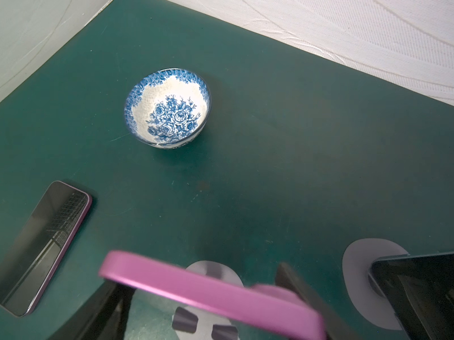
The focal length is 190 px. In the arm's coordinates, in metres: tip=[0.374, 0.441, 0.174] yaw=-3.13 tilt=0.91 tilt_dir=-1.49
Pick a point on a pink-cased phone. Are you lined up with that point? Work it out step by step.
Pink-cased phone: pixel (264, 306)
Going straight down, the gripper lands at: (202, 272)
Error right in the image ~ 0.020 m
Error up in the image ~ -0.005 m
Image right, in the arm's axes = (cos(yaw), sin(yaw)) = (cos(-3.13), sin(-3.13)) = (-1.000, -0.012)
Image up, in the arm's axes = (-sin(yaw), cos(yaw)) = (0.012, -1.000)
Move = error right * image right + error up * image up = 0.020 * (-1.000, -0.012) + (-0.005) * (0.012, -1.000) = (-0.020, 0.005) m
New position = tip + move = (0.374, 0.441) + (-0.020, 0.005) = (0.354, 0.446) m
Length of the move = sqrt((-0.020)**2 + 0.005**2) = 0.021 m
Lined up (within 0.02 m)? 0.021 >= 0.02, so no
